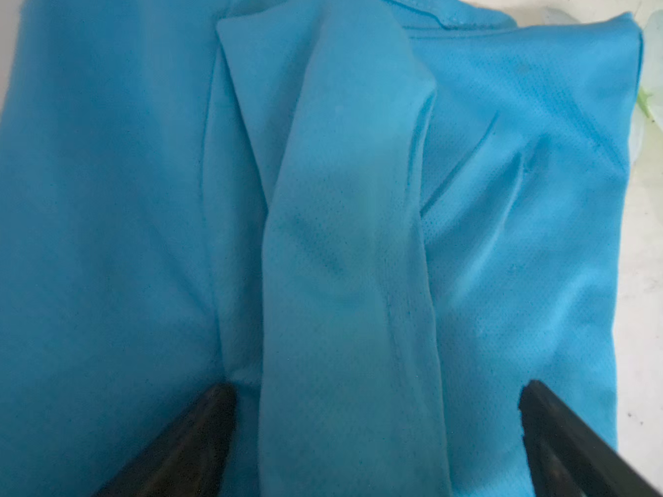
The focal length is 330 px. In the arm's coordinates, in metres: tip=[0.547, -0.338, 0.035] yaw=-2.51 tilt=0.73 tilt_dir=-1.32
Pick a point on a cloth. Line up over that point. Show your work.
Cloth: at (306, 176)
Going straight down, the gripper lands at: (362, 392)
Gap right in the image ≈ -0.022 m
Gap up in the image ≈ 0.060 m
Image right, in the arm's axes = (cos(yaw), sin(yaw)) = (cos(-2.51), sin(-2.51)) = (-0.807, -0.590)
Image up, in the arm's axes = (-sin(yaw), cos(yaw)) = (0.590, -0.807)
Move = gap right × image right + gap up × image up = -0.022 × (-0.807, -0.590) + 0.060 × (0.590, -0.807) = (0.053, -0.035) m
Goal = tip + move = (0.547, -0.338) + (0.053, -0.035) = (0.600, -0.373) m
Length of the move = √(0.053² + (-0.035)²) = 0.064 m
Already lined up (within 0.02 m)? 0.064 ≥ 0.02, so no
